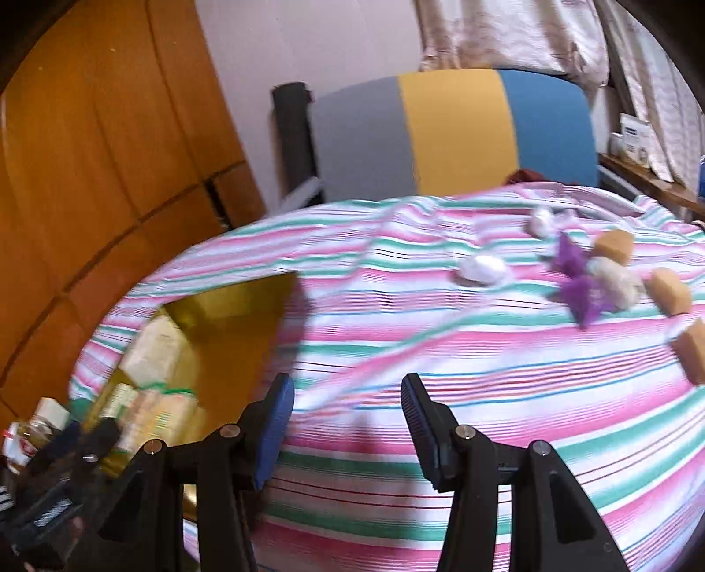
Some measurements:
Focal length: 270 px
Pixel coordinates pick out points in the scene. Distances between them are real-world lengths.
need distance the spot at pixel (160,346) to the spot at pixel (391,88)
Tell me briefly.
About 102.9cm, straight-line.
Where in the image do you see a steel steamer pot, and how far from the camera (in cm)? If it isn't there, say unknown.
unknown
